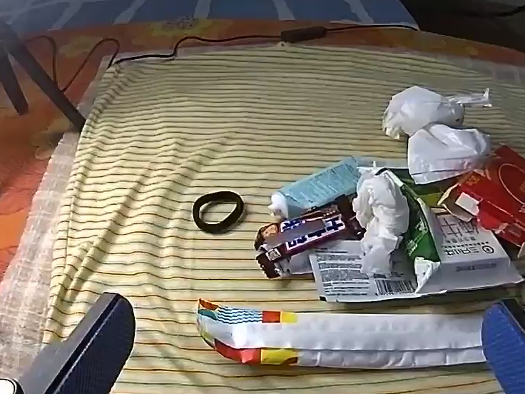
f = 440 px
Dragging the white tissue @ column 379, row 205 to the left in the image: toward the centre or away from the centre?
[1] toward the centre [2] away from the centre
[1] toward the centre

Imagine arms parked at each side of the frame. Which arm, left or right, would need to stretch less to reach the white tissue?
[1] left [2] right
[2] right

